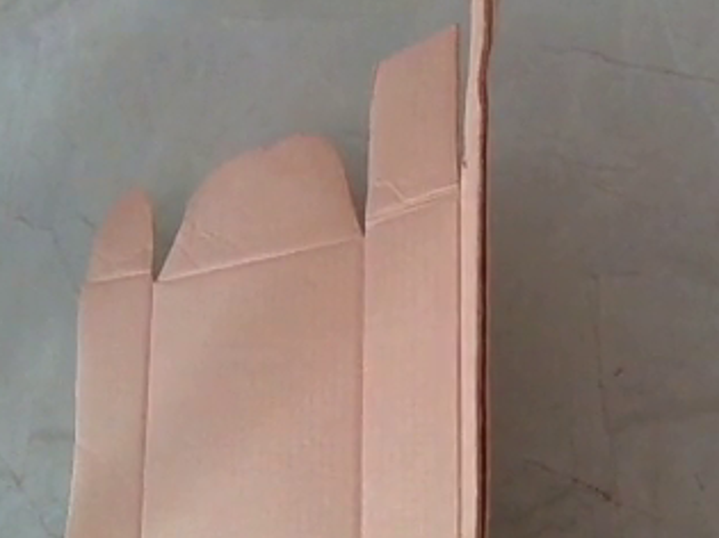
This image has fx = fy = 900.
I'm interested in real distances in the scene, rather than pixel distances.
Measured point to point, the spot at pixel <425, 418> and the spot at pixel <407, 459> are 1.2 cm apart.
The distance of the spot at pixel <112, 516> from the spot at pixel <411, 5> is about 19.9 cm.
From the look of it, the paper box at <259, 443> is 27.7 cm from the camera.
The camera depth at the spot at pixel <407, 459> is 23.9 cm.
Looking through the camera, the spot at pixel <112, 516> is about 31.0 cm away.
